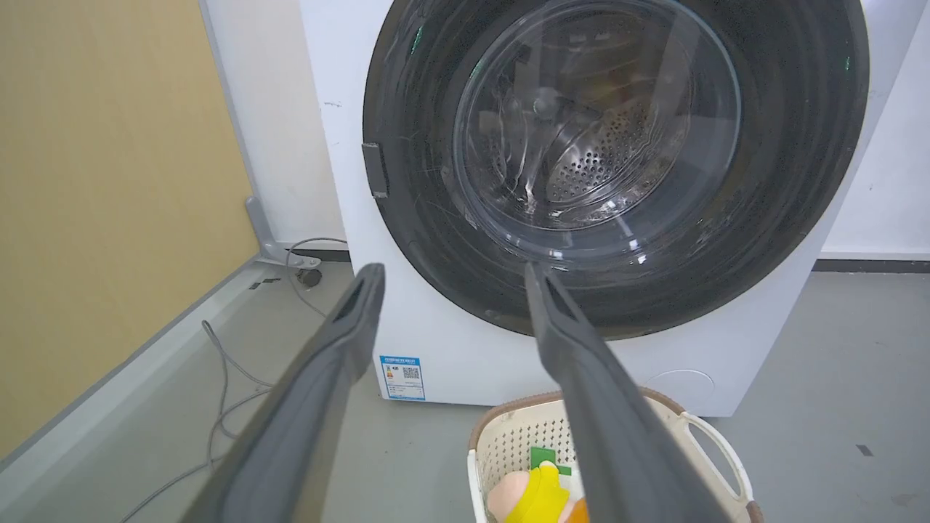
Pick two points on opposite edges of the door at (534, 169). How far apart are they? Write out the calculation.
Actual size ≈ 48.8 cm
Edge pixels: (367, 169), (845, 169)
Size in pixels = 845 − 367 = 478 px
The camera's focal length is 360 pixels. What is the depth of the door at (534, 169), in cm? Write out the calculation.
Depth = focal length × actual size / size in pixels = 360 × 48.8 / 478 = 36.8 cm
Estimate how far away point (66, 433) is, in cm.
60.7
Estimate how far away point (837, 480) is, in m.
0.504
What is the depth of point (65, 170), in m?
0.591
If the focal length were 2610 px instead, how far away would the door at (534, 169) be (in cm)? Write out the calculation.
Depth = focal length × actual size / size in pixels = 2610 × 48.8 / 478 = 266.5 cm
